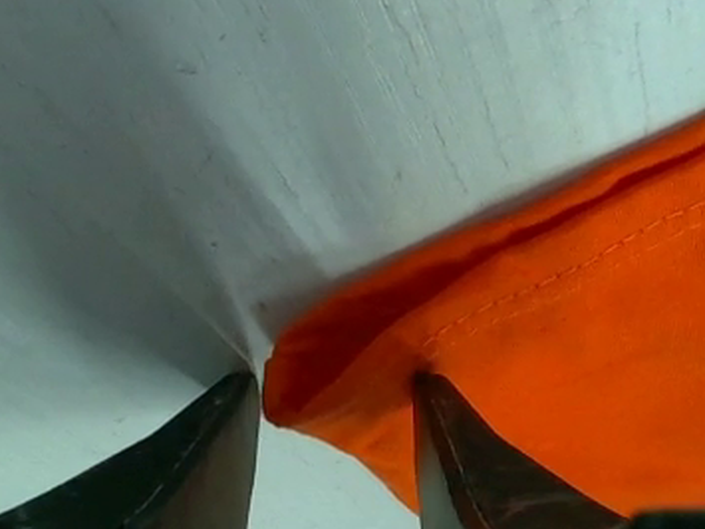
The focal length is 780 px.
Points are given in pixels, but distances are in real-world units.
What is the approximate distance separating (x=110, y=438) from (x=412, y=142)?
8.6 centimetres

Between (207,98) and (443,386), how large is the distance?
0.062 m

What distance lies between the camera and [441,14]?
0.096 metres

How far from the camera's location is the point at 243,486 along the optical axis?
0.441ft

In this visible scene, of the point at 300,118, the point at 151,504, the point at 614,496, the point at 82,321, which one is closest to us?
the point at 151,504

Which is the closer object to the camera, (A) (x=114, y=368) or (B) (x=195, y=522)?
(B) (x=195, y=522)

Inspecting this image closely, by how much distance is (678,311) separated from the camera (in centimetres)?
14.7

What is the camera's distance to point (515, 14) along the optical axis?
3.86 inches

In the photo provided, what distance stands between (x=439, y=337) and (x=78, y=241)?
0.063 m

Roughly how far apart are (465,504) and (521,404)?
0.082 m

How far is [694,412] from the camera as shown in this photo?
0.177 m

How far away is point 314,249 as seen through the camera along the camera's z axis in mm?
122

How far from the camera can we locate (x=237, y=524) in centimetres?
12.7

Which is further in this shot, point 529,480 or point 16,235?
point 16,235

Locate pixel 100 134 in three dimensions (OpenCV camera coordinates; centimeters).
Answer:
(-3.2, -1.7, 10.1)

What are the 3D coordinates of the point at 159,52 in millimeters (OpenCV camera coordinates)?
(-23, -25, 94)

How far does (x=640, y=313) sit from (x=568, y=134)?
0.047m

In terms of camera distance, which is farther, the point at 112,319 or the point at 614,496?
the point at 614,496

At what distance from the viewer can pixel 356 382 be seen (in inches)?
5.60

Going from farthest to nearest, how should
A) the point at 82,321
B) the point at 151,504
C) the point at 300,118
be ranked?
the point at 82,321
the point at 300,118
the point at 151,504

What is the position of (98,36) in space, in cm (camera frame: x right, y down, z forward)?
(-2.9, -2.6, 9.1)

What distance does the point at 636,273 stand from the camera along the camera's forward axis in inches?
5.34
